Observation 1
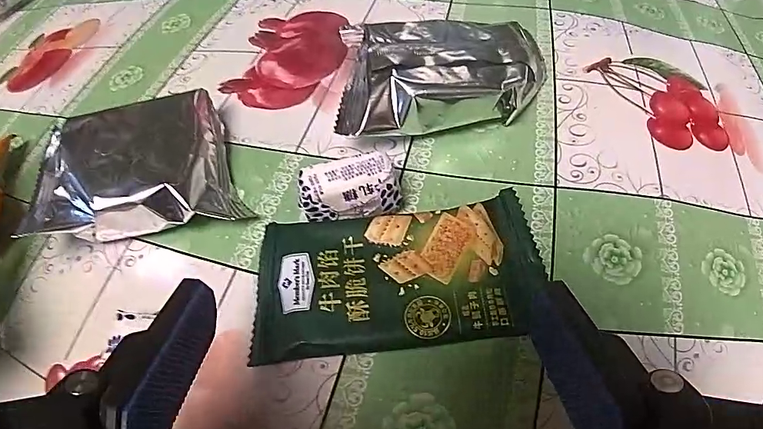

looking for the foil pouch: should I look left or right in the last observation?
Left.
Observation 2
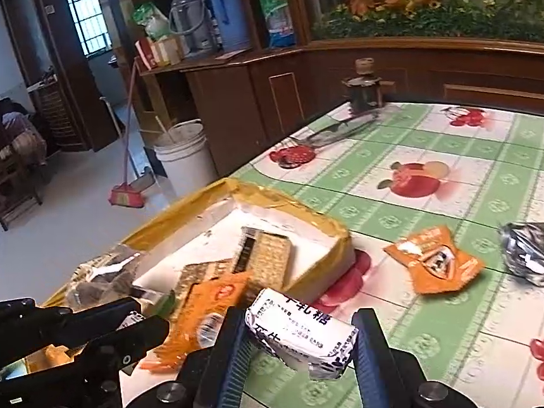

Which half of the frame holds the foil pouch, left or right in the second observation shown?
Right.
